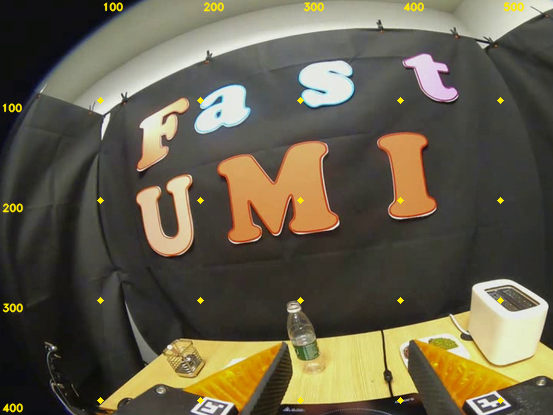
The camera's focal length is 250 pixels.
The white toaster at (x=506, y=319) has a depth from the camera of 22.9 cm.
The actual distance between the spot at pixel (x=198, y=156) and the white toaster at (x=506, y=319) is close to 97.6 cm.
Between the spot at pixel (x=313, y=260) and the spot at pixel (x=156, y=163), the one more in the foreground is the spot at pixel (x=313, y=260).
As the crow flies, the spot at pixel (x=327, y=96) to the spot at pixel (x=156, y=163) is 67.2 cm.
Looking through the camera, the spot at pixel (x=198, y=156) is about 81.3 cm away.
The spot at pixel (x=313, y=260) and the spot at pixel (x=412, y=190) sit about 38.4 cm from each other.
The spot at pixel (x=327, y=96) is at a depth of 72.8 cm.
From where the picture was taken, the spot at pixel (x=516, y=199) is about 51.9 cm away.
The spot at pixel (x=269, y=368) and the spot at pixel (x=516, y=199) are 90.9 cm apart.
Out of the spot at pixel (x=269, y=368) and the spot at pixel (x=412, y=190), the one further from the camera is the spot at pixel (x=412, y=190).
